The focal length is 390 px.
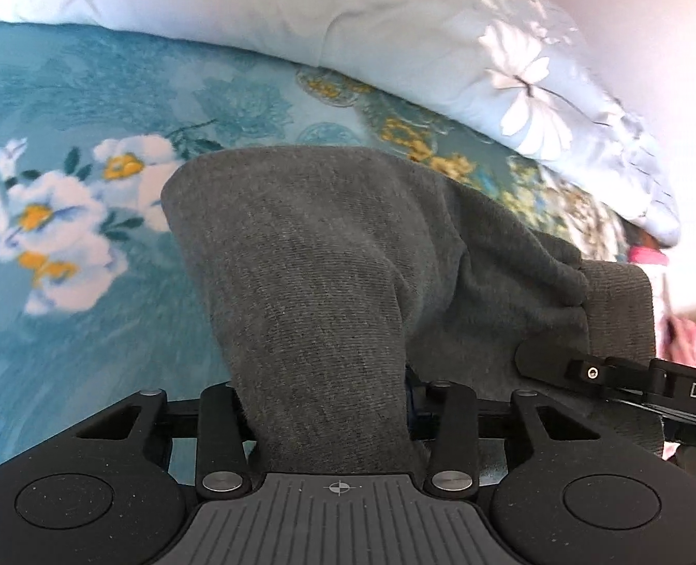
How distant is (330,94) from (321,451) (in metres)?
0.34

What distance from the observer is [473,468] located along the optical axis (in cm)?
6.5

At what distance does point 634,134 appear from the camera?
0.66 meters

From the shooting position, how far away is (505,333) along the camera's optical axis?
7.47 inches

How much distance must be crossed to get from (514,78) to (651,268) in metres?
0.46

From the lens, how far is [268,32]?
284mm

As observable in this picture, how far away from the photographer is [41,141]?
8.00 inches

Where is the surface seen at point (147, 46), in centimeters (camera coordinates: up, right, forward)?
(20.8, -17.7, 26.2)

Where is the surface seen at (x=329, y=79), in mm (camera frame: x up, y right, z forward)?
(202, -17, 349)

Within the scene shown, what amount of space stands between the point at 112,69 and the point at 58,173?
0.11 metres

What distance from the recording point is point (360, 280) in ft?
0.36

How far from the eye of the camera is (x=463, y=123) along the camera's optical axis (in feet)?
1.38

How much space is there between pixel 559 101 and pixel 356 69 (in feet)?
1.23

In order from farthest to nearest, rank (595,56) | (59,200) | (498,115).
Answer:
(595,56) > (498,115) > (59,200)

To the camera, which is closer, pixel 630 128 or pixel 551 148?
pixel 551 148

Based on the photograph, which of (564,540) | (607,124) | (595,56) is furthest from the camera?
(595,56)

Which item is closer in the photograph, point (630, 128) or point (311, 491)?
point (311, 491)

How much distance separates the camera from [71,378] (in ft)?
0.61

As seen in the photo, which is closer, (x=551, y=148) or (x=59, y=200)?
(x=59, y=200)

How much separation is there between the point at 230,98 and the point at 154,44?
0.10m

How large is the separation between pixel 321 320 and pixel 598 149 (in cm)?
63.9

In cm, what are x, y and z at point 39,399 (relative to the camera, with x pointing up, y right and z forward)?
(-7.2, -18.6, 17.1)

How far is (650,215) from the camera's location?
63.9 centimetres
